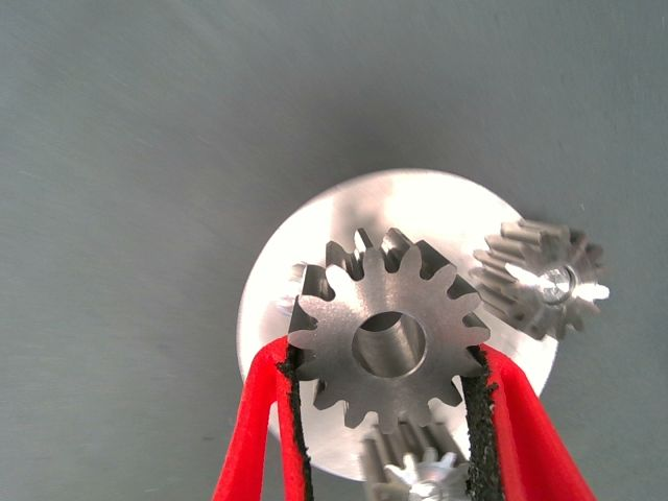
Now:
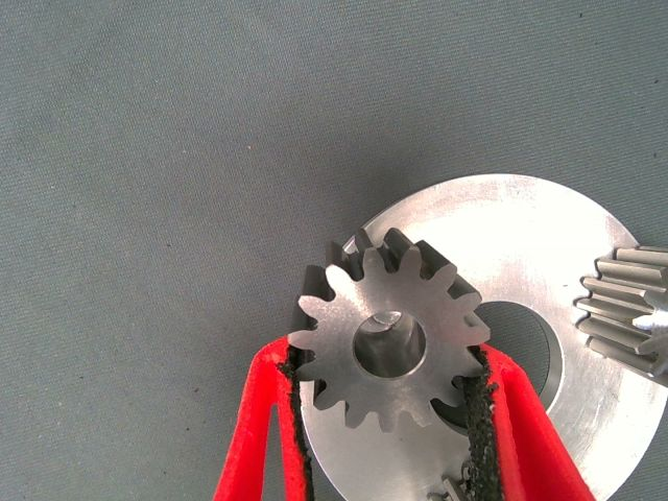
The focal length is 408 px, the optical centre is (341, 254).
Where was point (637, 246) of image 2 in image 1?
[521, 222]
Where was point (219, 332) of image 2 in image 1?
[175, 297]
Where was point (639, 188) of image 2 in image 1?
[531, 178]
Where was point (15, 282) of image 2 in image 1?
out of view
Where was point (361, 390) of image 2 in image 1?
moved
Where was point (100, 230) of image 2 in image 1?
[69, 210]
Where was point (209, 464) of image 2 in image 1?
[169, 406]
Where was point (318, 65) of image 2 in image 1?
[255, 69]
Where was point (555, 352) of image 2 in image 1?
hidden
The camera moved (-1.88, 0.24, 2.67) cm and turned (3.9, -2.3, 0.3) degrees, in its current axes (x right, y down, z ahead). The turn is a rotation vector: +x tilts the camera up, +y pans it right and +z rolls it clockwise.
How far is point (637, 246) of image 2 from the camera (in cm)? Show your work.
Same point in image 1: (521, 222)
Lens distortion: small
Corrected for the turn = (521, 222) rotated by (-3.9, 2.3, -0.3) degrees = (540, 249)
Parallax in x = 540 - 637 = -97 px
Pixels from centre = 540 - 341 = 199 px
Depth = (focal length · move right - pixels from centre · move ahead) / parallax = (408 · (-1.88) - 199 · 2.67) / (-97) = (-767.04 - 531.33) / (-97) = -1298.37 / (-97) = 13.4 cm
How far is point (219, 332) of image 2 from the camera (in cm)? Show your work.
Same point in image 1: (175, 297)
Lens distortion: small
Corrected for the turn = (175, 297) rotated by (-3.9, 2.3, -0.3) degrees = (193, 325)
Parallax in x = 193 - 219 = -26 px
Pixels from centre = 193 - 341 = -148 px
Depth = (focal length · move right - pixels from centre · move ahead) / parallax = (408 · (-1.88) - (-148) · 2.67) / (-26) = (-767.04 - (-395.16)) / (-26) = -371.88 / (-26) = 14.3 cm
